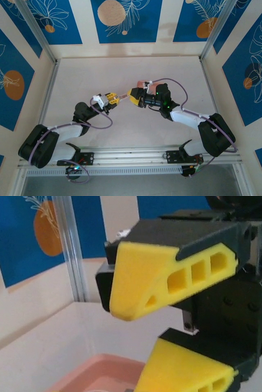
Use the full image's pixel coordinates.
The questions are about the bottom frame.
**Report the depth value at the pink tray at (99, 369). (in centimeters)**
approximately 47.8 centimetres

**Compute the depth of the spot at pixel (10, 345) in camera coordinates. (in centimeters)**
approximately 66.0 centimetres

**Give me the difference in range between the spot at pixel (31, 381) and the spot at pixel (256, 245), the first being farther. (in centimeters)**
approximately 33.5 centimetres

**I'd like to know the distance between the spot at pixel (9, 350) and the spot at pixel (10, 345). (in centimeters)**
approximately 3.0 centimetres

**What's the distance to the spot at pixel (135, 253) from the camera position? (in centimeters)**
approximately 13.7 centimetres

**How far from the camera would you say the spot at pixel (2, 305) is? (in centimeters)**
approximately 68.2 centimetres

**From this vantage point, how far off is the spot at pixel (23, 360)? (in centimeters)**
approximately 57.6 centimetres

